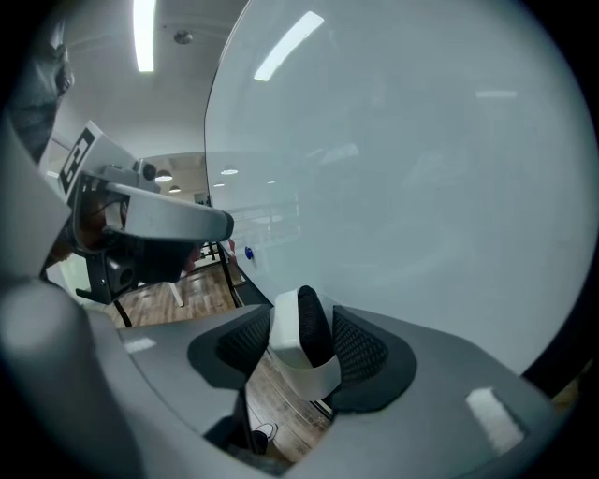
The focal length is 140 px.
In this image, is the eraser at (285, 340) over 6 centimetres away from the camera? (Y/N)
Y
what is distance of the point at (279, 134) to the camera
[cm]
Roughly 13.7 centimetres.
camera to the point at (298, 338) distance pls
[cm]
8.2 centimetres or so.
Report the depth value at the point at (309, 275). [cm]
Maybe 14.9 centimetres.
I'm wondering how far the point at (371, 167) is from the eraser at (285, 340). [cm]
Just about 12.3 centimetres.
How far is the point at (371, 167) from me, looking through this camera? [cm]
Approximately 7.6 centimetres.
